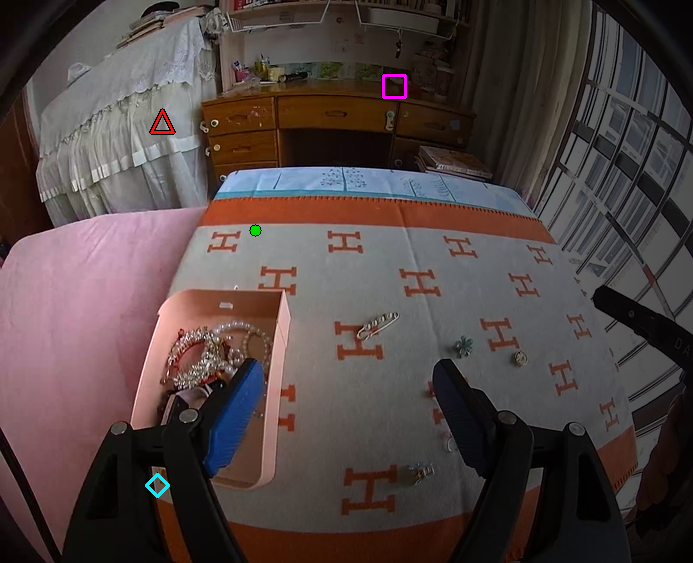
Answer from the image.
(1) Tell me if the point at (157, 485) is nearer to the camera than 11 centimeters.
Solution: no
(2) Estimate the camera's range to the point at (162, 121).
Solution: 76.4 centimeters
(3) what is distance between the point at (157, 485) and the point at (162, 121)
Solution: 126.5 centimeters
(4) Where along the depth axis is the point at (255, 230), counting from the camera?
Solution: 37.1 centimeters
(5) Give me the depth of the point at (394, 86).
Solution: 105.2 centimeters
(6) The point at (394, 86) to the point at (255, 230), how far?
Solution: 124.7 centimeters
